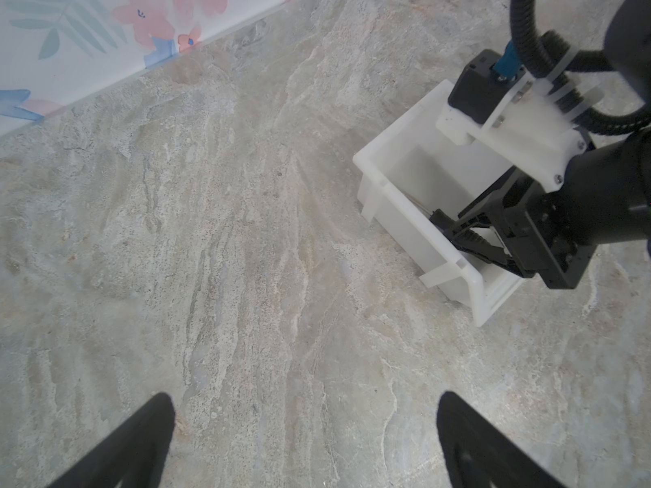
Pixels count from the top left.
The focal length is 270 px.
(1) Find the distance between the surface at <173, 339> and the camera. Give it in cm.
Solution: 27.5 cm
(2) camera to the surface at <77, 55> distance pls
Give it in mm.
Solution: 321 mm
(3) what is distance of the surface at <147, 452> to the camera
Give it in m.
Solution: 0.074 m
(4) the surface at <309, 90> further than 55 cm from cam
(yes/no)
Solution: no
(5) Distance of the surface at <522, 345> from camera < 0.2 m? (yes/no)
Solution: no
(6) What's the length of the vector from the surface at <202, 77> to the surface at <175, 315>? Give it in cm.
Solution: 29.1 cm
